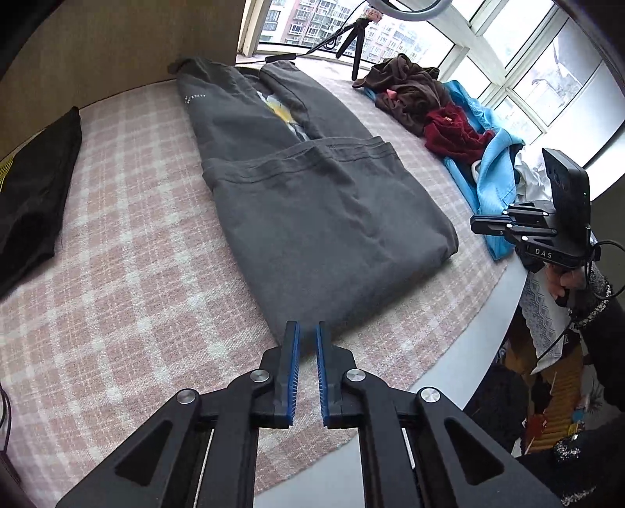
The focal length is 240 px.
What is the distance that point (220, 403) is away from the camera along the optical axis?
0.064m

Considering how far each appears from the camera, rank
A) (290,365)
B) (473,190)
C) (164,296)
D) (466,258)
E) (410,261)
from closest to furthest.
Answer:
(290,365) → (164,296) → (410,261) → (466,258) → (473,190)

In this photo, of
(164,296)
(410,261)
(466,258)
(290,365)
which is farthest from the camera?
(466,258)

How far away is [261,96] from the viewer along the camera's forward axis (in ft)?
1.018

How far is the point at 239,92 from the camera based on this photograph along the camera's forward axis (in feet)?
0.910

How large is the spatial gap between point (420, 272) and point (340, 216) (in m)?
0.103

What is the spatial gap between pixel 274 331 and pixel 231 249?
0.074 m

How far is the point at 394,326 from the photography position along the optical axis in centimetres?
21.2

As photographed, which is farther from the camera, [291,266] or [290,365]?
[291,266]

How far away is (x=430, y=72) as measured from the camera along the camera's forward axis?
0.459 meters

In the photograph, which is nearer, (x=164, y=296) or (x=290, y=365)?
(x=290, y=365)

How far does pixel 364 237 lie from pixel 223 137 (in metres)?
0.178

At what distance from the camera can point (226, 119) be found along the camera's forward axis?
0.752 feet

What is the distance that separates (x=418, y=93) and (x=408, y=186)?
0.311 metres

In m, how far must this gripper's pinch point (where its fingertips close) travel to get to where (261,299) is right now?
0.056

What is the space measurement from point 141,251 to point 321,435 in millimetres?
207

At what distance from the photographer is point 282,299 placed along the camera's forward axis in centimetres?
17.5

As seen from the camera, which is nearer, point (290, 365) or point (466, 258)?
point (290, 365)

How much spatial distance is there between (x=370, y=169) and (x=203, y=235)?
20.3cm

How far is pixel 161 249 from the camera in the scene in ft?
0.569

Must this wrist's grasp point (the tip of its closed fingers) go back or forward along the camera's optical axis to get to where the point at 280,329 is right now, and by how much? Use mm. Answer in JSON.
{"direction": "forward", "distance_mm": 35}

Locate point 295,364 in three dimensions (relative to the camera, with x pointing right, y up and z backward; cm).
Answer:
(-0.5, -3.8, -8.5)

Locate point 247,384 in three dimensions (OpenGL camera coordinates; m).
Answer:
(-0.020, -0.039, -0.070)

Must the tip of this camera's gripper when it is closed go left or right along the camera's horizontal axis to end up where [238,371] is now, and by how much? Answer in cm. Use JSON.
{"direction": "left", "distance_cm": 5.0}

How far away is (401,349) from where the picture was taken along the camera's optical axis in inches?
8.02

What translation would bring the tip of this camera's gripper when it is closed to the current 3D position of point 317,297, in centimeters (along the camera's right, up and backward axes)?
(0.6, 0.9, -5.1)

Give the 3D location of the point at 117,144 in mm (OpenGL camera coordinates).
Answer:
(-240, 149, -202)
